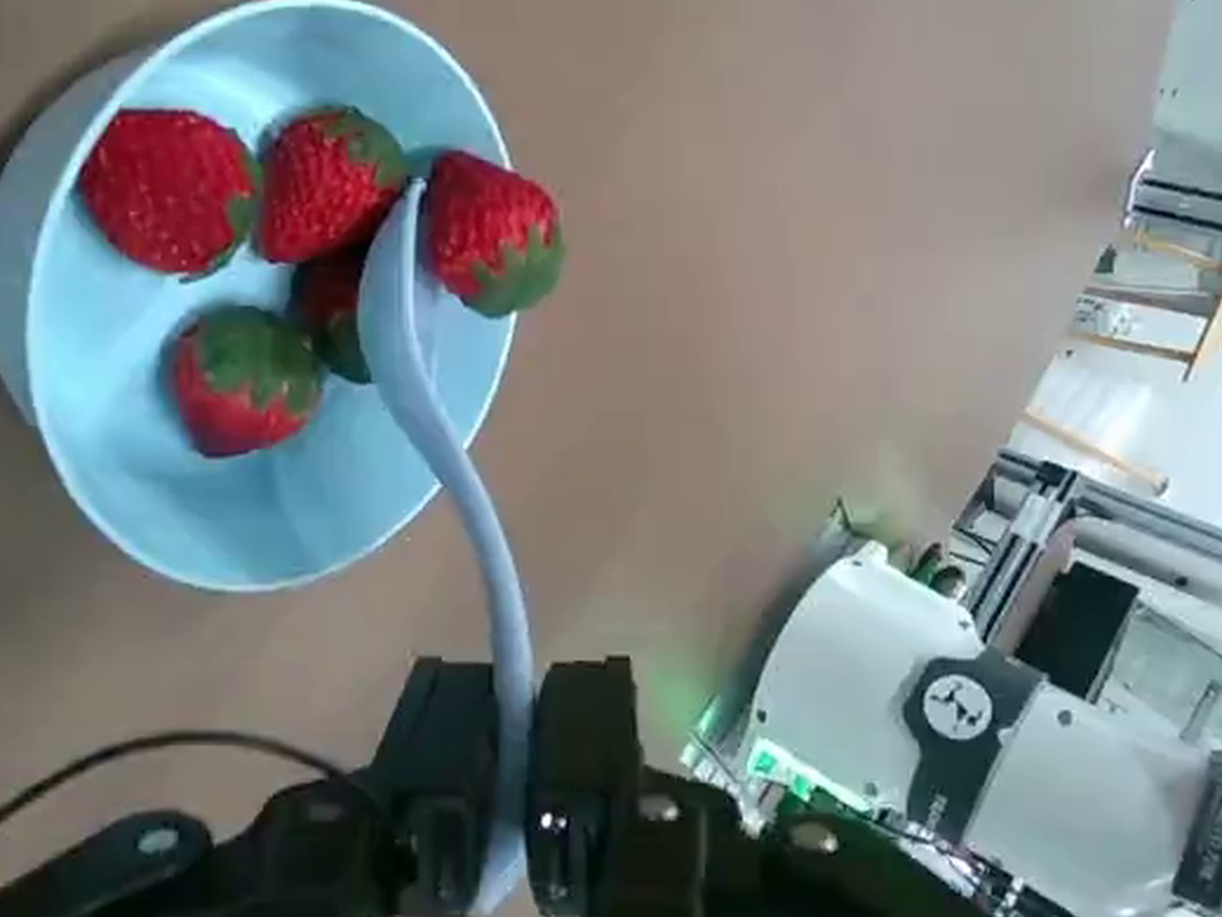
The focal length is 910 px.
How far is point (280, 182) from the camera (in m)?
0.193
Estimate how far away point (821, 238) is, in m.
0.446
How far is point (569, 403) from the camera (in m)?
0.341
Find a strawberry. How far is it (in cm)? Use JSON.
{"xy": [168, 182], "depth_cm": 17.0}
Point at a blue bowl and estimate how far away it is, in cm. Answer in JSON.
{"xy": [81, 323], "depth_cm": 18.7}
